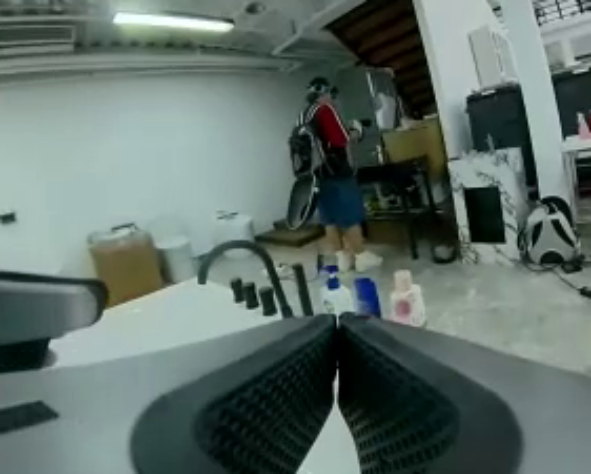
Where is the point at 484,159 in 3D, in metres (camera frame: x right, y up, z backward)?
(1.276, 0.476, -1.866)

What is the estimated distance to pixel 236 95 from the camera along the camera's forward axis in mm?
4061

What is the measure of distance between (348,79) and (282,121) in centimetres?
149.2

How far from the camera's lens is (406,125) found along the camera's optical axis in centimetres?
282.3

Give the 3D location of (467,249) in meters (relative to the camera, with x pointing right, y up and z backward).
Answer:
(1.283, -0.145, -2.223)

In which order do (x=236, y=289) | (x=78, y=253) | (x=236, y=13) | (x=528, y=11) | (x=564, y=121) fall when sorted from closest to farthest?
1. (x=236, y=289)
2. (x=528, y=11)
3. (x=564, y=121)
4. (x=236, y=13)
5. (x=78, y=253)

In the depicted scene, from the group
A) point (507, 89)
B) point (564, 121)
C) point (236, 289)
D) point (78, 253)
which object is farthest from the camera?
point (78, 253)

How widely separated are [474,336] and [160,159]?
3.595m

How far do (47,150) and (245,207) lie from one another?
2465mm

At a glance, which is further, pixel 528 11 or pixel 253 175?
pixel 253 175

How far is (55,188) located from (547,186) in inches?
181.36

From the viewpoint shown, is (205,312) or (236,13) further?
(236,13)

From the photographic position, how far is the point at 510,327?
1442 mm

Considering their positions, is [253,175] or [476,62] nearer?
[476,62]

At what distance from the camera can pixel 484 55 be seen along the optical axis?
288.2 cm

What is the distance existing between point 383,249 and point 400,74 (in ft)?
8.234

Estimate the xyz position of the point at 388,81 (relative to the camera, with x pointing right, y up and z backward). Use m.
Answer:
(1.057, 1.771, -3.245)

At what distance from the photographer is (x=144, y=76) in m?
3.364

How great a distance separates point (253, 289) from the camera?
45.05 inches

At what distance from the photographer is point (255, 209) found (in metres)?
4.454

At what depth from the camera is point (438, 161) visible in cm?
272.6

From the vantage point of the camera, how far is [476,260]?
86.58 inches

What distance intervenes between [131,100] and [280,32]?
6.476ft
